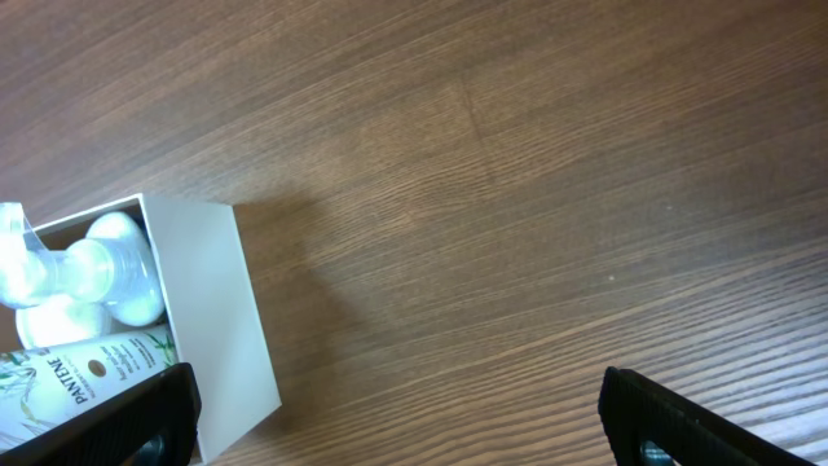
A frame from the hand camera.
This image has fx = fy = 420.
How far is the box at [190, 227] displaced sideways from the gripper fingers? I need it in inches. That's 6.6 inches to the left.
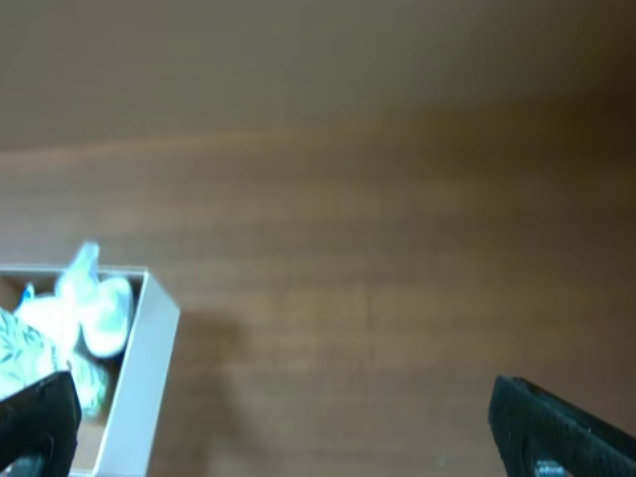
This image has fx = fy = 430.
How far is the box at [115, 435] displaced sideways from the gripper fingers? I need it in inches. That's 6.2 inches to the left.
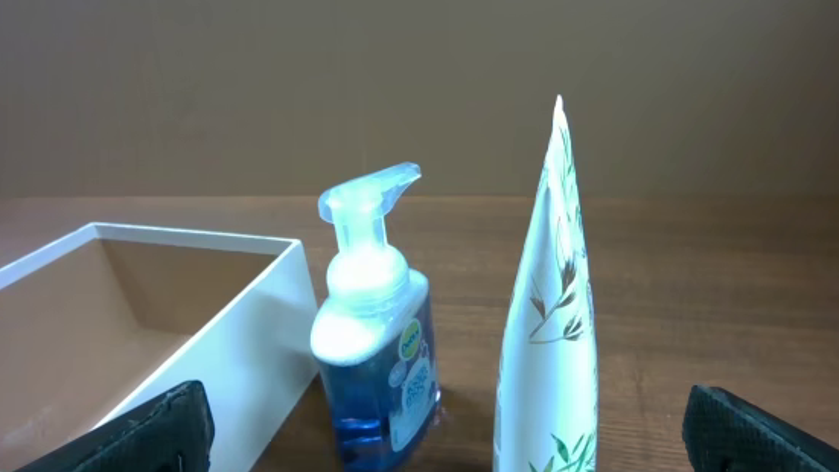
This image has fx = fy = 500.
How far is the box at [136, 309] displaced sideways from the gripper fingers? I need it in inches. That's 10.6 inches to the left.
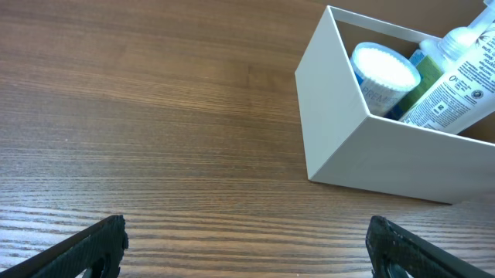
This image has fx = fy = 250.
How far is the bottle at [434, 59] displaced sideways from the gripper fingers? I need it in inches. That's 8.5 inches to the right.
